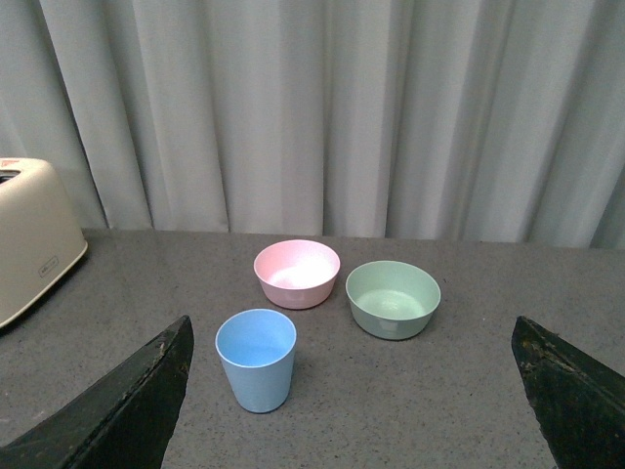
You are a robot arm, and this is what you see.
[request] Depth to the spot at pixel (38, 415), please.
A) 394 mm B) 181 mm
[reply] A
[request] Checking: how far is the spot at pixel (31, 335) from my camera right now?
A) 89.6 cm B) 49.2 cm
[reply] B
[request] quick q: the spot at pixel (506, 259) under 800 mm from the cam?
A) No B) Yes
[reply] B
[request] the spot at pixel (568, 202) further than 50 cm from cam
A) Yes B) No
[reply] A
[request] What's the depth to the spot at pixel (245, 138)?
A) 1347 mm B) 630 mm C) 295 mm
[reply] B
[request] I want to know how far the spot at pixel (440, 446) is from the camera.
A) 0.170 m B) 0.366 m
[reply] B
